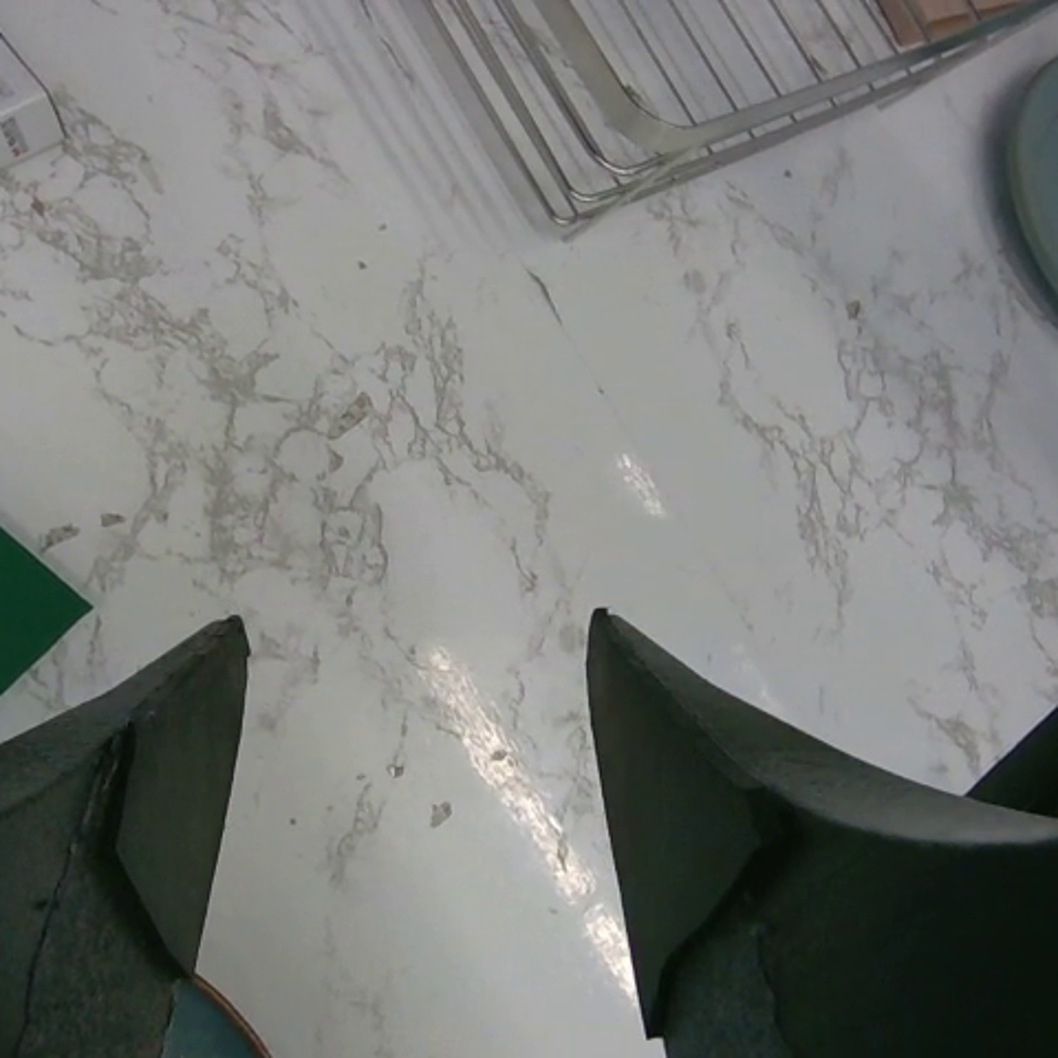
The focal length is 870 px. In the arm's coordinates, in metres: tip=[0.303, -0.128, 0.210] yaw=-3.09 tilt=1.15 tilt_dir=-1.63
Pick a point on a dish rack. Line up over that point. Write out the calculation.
Dish rack: pixel (735, 87)
Spot straight below the gripper: (299, 707)
Error right in the picture ≈ 0.224 m
Error up in the picture ≈ 0.332 m
Picture right, in the arm's axes = (cos(yaw), sin(yaw)) = (cos(-3.09), sin(-3.09)) = (-0.999, -0.052)
Picture up, in the arm's axes = (-sin(yaw), cos(yaw)) = (0.052, -0.999)
Move = error right * picture right + error up * picture up = 0.224 * (-0.999, -0.052) + 0.332 * (0.052, -0.999) = (-0.207, -0.343) m
Target = tip + move = (0.303, -0.128) + (-0.207, -0.343) = (0.096, -0.471) m
Distance to move = sqrt((-0.207)^2 + (-0.343)^2) = 0.401 m
Lined up to begin with (within 0.02 m)? 0.401 >= 0.02, so no
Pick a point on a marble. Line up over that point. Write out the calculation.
Marble: pixel (230, 351)
Spot straight below the gripper: (299, 707)
Error right in the picture ≈ -0.035 m
Error up in the picture ≈ 0.145 m
Picture right, in the arm's axes = (cos(yaw), sin(yaw)) = (cos(-3.09), sin(-3.09)) = (-0.999, -0.052)
Picture up, in the arm's axes = (-sin(yaw), cos(yaw)) = (0.052, -0.999)
Move = error right * picture right + error up * picture up = -0.035 * (-0.999, -0.052) + 0.145 * (0.052, -0.999) = (0.043, -0.143) m
Target = tip + move = (0.303, -0.128) + (0.043, -0.143) = (0.346, -0.271) m
Distance to move = sqrt(0.043^2 + (-0.143)^2) = 0.149 m
Lined up to begin with (within 0.02 m)? 0.149 >= 0.02, so no
